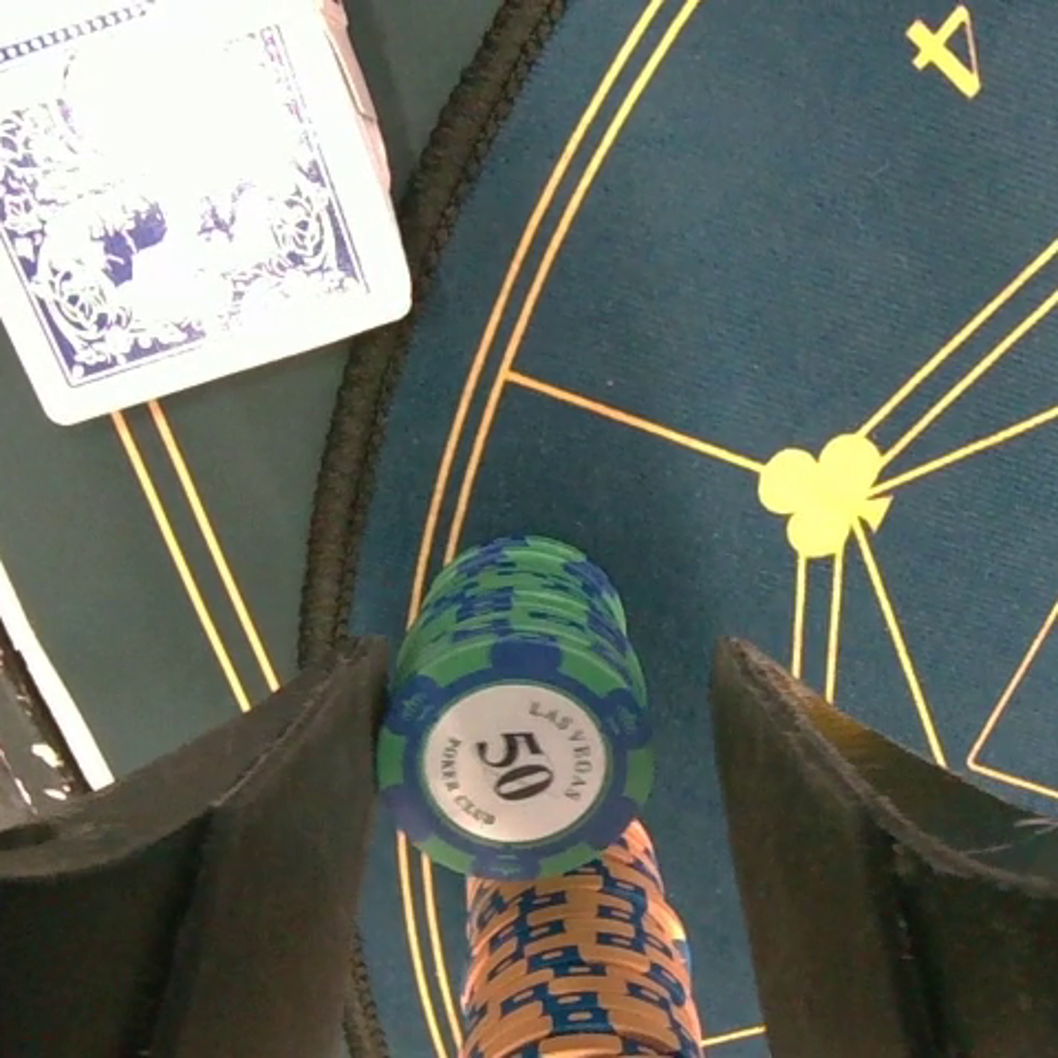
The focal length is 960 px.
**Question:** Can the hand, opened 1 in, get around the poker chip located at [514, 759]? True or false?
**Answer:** false

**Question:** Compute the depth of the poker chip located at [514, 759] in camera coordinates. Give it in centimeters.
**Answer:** Depth: 13.5 cm.

